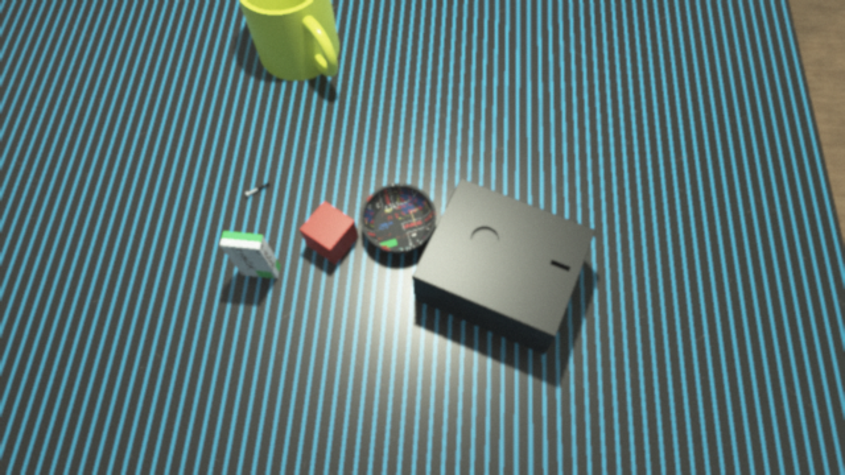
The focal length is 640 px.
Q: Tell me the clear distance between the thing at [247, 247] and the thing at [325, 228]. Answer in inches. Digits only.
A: 1.1
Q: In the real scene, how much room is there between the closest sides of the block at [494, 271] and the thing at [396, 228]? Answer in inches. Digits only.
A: 0.3
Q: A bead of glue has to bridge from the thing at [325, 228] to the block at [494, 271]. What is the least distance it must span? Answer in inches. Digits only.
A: 2.6
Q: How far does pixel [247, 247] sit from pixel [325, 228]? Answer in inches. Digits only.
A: 2.6
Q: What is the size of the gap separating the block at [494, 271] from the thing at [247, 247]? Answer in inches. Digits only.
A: 4.5
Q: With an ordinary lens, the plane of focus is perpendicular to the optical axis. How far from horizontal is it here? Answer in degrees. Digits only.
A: 24
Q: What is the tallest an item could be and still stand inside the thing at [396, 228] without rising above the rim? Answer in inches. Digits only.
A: 0.7
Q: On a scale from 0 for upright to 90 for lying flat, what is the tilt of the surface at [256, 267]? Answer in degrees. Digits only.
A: 0
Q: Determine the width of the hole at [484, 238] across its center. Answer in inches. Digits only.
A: 0.8
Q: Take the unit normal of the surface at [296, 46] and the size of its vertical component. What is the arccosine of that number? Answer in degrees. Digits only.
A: 90
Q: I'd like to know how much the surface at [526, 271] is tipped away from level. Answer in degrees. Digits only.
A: 0
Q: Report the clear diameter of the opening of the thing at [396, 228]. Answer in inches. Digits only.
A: 2.3
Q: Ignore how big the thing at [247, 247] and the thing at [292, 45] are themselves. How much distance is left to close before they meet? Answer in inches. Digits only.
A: 6.8
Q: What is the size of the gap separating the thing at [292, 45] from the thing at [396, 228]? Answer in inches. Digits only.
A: 4.6
